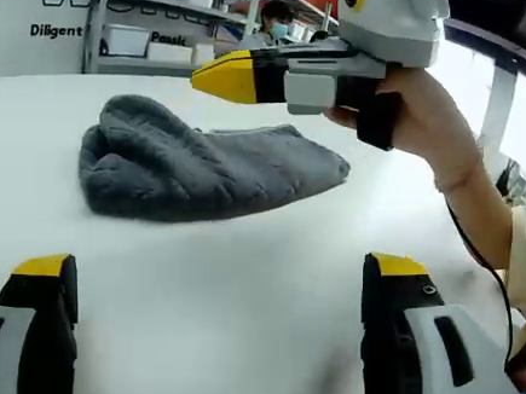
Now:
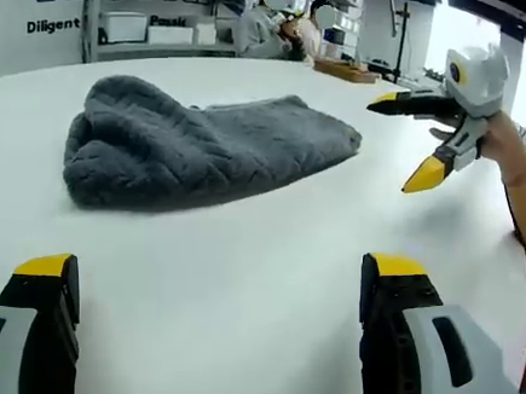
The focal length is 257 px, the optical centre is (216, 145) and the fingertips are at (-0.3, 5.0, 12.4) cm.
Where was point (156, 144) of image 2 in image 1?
[168, 162]
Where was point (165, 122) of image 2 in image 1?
[176, 142]
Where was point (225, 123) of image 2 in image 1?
[227, 147]
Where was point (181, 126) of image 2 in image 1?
[191, 147]
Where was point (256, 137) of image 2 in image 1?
[256, 162]
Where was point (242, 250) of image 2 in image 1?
[244, 261]
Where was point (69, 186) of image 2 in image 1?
[88, 194]
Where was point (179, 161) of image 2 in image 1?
[189, 179]
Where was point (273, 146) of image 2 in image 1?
[271, 171]
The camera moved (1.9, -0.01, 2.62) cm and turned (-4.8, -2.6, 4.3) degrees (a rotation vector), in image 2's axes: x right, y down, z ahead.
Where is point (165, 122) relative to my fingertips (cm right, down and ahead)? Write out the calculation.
Match in image 1: (176, 142)
Lens distortion: small
With the camera's turn undone = (176, 142) rotated by (4.8, 2.6, -4.3) degrees = (187, 123)
Shift in x = 187 − 165 = 22 px
Pixels from centre = 187 − 216 = -29 px
Depth = (focal length × move right − pixels from centre × move ahead) ÷ shift = (257 × 1.9 − (-29) × 2.62) ÷ 22 = (488.3 − (-75.98)) ÷ 22 = 564.28 ÷ 22 = 25.6 cm
Right of the camera = (x − centre x) × depth ÷ focal length = (165 − 216) × 25.6 ÷ 257 = -5.1 cm
Down from the camera = (y − centre y) × depth ÷ focal length = (122 − 145) × 25.6 ÷ 257 = -2.3 cm
Offset = (right, down, depth) − fingertips = (-5.1, -2.3, 25.6) − (-0.3, 5.0, 12.4) = (-4.8, -7.3, 13.2) cm
Between the fingers? no
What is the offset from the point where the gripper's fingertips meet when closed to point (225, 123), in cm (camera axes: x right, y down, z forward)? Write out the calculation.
Match in image 1: (227, 147)
Lens distortion: small
With the camera's turn undone = (227, 147) rotated by (4.8, 2.6, -4.3) degrees = (238, 124)
Shift in x = 238 − 225 = 13 px
Pixels from centre = 238 − 216 = 22 px
Depth = (focal length × move right − pixels from centre × move ahead) ÷ shift = (257 × 1.9 − 22 × 2.62) ÷ 13 = (488.3 − 57.64) ÷ 13 = 430.66 ÷ 13 = 33.1 cm
Right of the camera = (x − centre x) × depth ÷ focal length = (225 − 216) × 33.1 ÷ 257 = 1.2 cm
Down from the camera = (y − centre y) × depth ÷ focal length = (123 − 145) × 33.1 ÷ 257 = -2.8 cm
Offset = (right, down, depth) − fingertips = (1.2, -2.8, 33.1) − (-0.3, 5.0, 12.4) = (1.5, -7.8, 20.7) cm
Between the fingers? no
